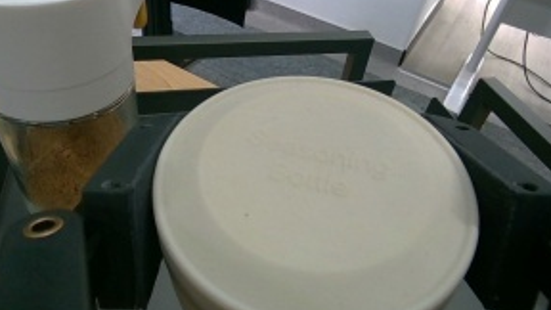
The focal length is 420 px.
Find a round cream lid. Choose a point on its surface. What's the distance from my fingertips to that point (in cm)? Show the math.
Where the fingertips would meet: pixel (294, 144), depth ≈ 11.2 cm
Round cream lid: pixel (316, 219), depth ≈ 6.8 cm
Forward = object depth − fingertip depth = 6.8 − 11.2 = -4.4 cm
Right of the fingertips ≈ 0.0 cm
Down from the fingertips ≈ 0.9 cm
Distance = √(forward² + right² + down²) = √((-4.4)² + 0.0² + 0.9²) = 4.5 cm
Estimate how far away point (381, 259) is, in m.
0.063
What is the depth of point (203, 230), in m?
0.066
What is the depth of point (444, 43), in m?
2.088
